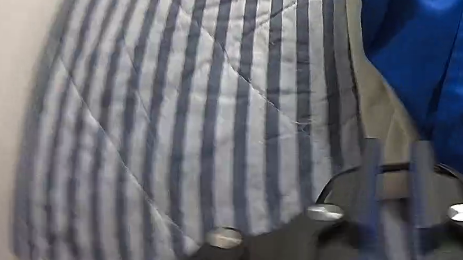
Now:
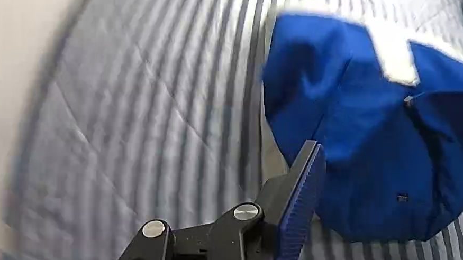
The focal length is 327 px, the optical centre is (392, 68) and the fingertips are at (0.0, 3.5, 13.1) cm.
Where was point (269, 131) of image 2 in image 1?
[372, 72]
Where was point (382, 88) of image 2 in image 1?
out of view
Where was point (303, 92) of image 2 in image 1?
[420, 7]
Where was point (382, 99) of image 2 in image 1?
out of view
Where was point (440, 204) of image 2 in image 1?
out of view
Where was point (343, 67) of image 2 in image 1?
out of view
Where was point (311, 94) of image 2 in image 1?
[433, 9]
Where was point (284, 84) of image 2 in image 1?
out of view
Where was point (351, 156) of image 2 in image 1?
out of view
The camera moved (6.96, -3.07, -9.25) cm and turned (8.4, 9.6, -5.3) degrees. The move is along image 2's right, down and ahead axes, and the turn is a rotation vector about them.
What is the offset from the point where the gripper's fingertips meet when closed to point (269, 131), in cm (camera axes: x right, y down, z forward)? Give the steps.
In image 1: (372, 72)
Lens distortion: too large to triangulate
Depth ≈ 31.7 cm
Right of the camera ≈ -12.8 cm
Down from the camera ≈ 6.5 cm
Offset = (right, down, depth) − fingertips = (-12.8, 6.5, 31.7) − (0.0, 3.5, 13.1) = (-12.8, 3.0, 18.6) cm
Between the fingers? no
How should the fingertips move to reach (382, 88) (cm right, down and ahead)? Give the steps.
In image 1: out of view, so can't triangulate
Depth ≈ 33.6 cm
Right of the camera = (x − centre x) × depth / focal length = (382 − 392) × 33.6 / 327 = -1.0 cm
Down from the camera = (y − centre y) × depth / focal length = (88 − 68) × 33.6 / 327 = 2.1 cm
Offset = (right, down, depth) − fingertips = (-1.0, 2.1, 33.6) − (0.0, 3.5, 13.1) = (-1.0, -1.4, 20.5) cm
Between the fingers? no
